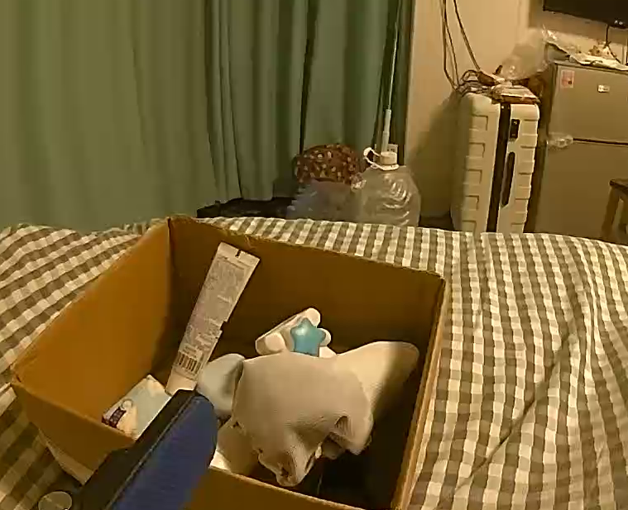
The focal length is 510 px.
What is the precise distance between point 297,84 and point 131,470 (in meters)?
2.349

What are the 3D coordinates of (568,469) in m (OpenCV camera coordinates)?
(0.157, 0.141, 0.278)

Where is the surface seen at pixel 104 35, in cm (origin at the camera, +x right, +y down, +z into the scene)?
(-63.1, -60.9, 128.9)

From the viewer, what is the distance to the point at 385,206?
1.707 m

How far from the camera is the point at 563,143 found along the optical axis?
5.758 feet

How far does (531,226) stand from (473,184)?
0.326 meters

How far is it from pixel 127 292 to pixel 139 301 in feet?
0.055

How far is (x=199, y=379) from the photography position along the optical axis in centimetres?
35.5

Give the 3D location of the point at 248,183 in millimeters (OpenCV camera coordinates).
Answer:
(-324, -344, 2463)

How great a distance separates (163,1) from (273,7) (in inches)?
24.90

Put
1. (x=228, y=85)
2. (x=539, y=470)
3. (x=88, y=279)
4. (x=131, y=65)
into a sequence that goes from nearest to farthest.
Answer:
1. (x=539, y=470)
2. (x=88, y=279)
3. (x=131, y=65)
4. (x=228, y=85)

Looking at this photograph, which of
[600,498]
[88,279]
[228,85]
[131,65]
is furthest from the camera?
[228,85]

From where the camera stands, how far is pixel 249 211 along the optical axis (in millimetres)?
2386

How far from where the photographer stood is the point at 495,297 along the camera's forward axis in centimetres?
47.2

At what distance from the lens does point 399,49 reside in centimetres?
212.5

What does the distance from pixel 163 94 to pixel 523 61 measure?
58.01 inches

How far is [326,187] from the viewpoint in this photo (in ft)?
6.843

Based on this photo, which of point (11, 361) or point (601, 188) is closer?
point (11, 361)

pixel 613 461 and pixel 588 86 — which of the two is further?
pixel 588 86

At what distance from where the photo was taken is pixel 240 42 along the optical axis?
7.141ft

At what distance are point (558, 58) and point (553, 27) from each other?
269 millimetres

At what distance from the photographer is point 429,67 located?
2.097 m

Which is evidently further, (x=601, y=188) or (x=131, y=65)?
(x=601, y=188)
